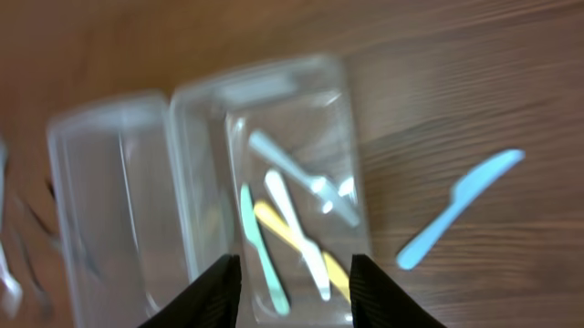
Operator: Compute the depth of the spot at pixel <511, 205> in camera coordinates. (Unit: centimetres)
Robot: ~31 centimetres
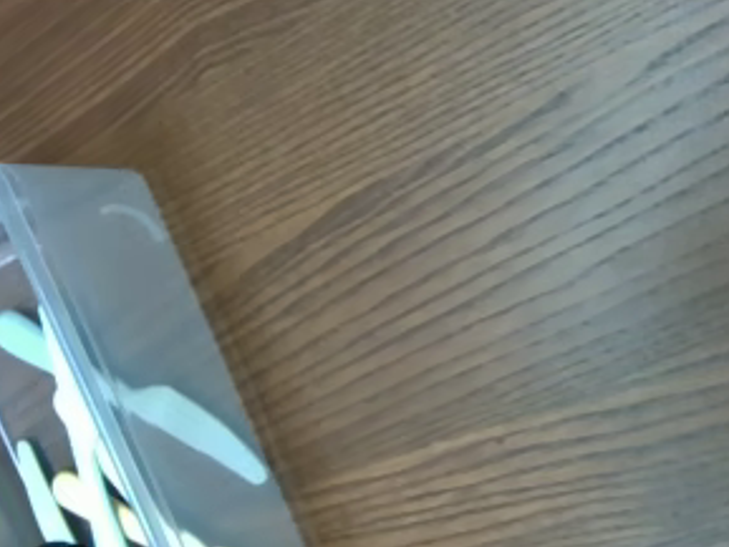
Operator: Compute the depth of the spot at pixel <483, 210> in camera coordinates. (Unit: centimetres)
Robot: ~35 centimetres
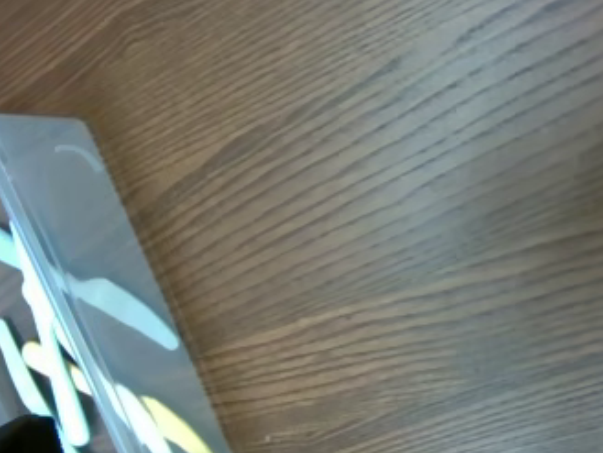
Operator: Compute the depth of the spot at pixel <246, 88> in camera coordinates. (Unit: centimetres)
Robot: ~36 centimetres
